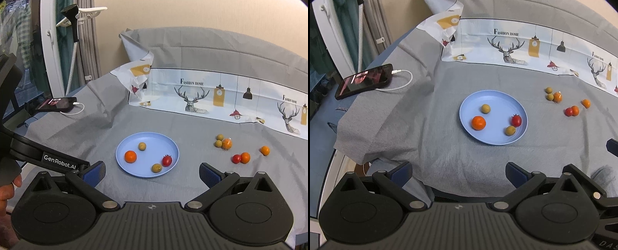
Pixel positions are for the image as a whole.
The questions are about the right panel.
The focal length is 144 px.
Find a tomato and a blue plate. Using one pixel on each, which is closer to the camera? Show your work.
Tomato: pixel (516, 120), depth ≈ 37.5 cm
Blue plate: pixel (473, 100), depth ≈ 43.2 cm
Depths: 37.5 < 43.2
Closer: tomato
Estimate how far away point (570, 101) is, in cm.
44.7
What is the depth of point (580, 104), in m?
0.437
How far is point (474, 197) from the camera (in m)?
0.308
